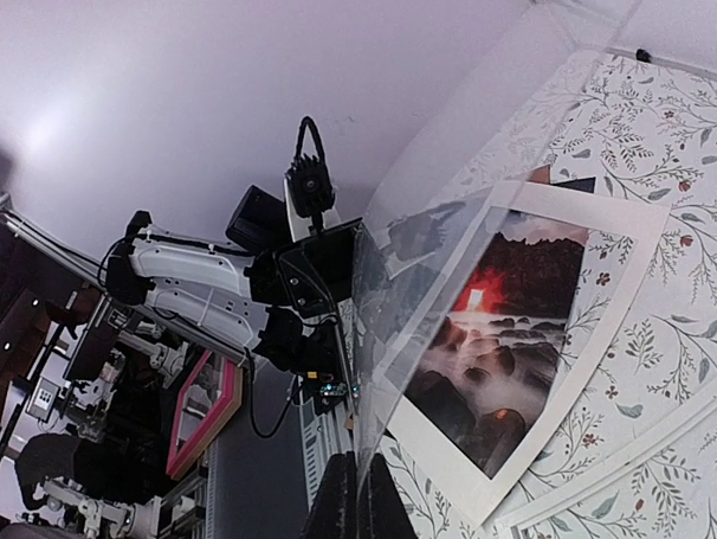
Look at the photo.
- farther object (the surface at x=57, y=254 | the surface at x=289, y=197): the surface at x=57, y=254
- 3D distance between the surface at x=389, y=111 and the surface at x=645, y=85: 44.6 centimeters
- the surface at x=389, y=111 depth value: 70.3 centimeters
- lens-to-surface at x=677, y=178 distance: 35.7 centimeters
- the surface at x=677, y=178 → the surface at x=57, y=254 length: 109.6 centimeters
